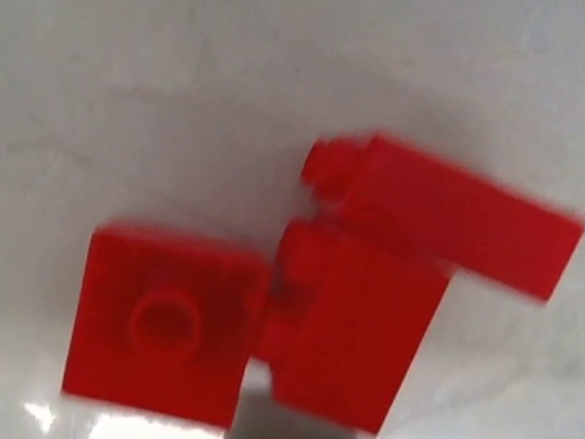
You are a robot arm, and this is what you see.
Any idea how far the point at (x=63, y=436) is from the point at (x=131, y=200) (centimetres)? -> 5.5
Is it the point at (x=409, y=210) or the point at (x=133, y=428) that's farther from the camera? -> point at (x=133, y=428)
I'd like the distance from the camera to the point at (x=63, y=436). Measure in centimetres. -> 12.9
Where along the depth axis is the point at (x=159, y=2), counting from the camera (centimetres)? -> 12.1
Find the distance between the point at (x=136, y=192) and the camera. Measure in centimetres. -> 12.5
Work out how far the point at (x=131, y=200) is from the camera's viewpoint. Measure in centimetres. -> 12.5
